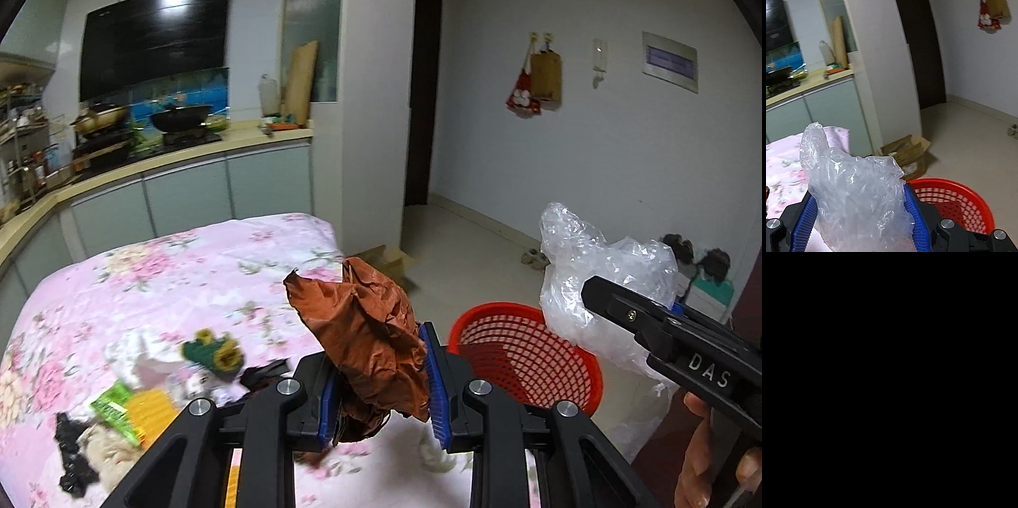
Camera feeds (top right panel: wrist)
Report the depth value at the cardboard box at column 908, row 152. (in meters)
About 1.20 m.
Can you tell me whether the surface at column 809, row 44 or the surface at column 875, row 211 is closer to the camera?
The surface at column 875, row 211 is the nearer one.
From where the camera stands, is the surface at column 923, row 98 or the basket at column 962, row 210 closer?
It looks like the basket at column 962, row 210 is nearer.
